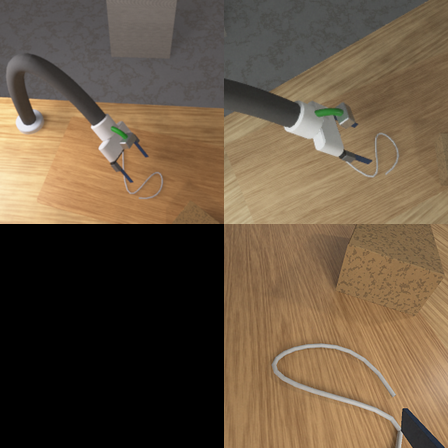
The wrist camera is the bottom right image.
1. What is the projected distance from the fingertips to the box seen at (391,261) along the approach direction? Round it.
4 in
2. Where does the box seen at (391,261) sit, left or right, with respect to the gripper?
right
